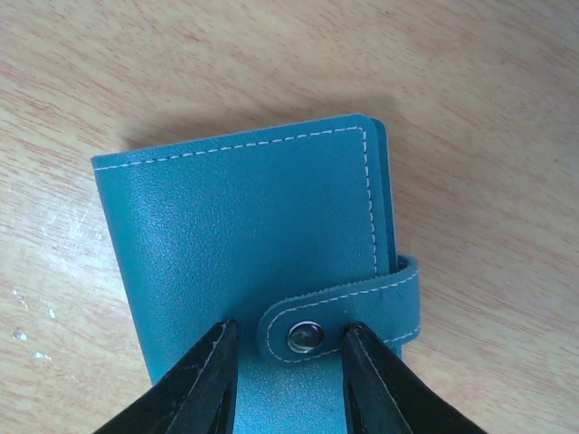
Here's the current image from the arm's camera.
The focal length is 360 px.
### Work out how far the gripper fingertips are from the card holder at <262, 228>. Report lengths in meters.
0.032 m

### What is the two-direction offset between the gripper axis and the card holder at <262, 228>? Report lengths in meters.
left: 0.007 m, up: 0.031 m

